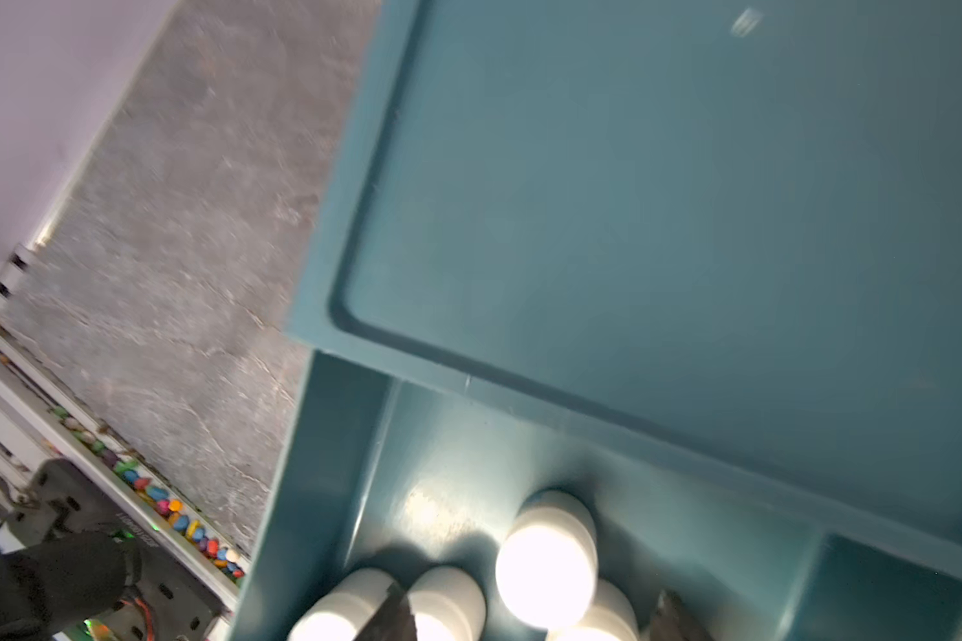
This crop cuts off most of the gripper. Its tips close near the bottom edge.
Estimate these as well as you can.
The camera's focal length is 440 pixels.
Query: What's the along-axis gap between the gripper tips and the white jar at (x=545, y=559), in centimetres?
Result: 4.0 centimetres in the pointing direction.
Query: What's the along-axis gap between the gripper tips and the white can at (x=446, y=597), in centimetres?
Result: 4.7 centimetres in the pointing direction.
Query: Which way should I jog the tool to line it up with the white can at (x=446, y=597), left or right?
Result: Going by the photo, left.
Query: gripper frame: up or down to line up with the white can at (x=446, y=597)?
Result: For pointing at the white can at (x=446, y=597), the required vertical shift in the gripper's own frame is down.
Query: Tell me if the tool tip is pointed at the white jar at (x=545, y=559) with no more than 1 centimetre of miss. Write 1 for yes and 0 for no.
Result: 0
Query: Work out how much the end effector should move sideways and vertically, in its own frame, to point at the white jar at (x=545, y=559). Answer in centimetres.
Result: It's 0.5 centimetres to the right and 2.6 centimetres down.
